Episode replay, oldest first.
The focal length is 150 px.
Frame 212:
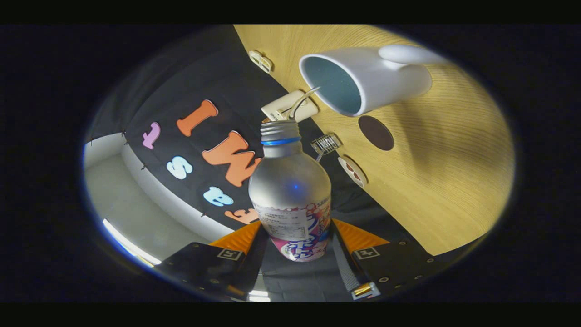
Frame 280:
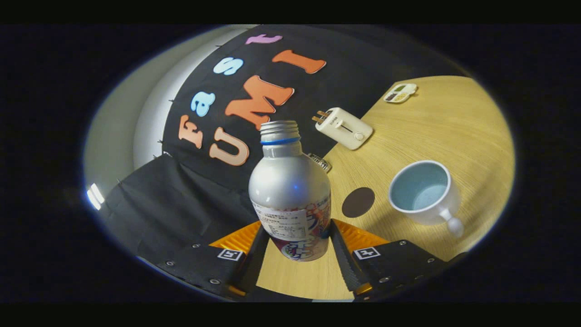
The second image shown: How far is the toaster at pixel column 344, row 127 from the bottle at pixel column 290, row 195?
~0.40 m
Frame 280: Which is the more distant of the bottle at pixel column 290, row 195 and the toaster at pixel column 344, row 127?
The toaster, by depth.
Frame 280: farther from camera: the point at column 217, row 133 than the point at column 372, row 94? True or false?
true
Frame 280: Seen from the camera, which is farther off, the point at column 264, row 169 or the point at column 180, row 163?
the point at column 180, row 163
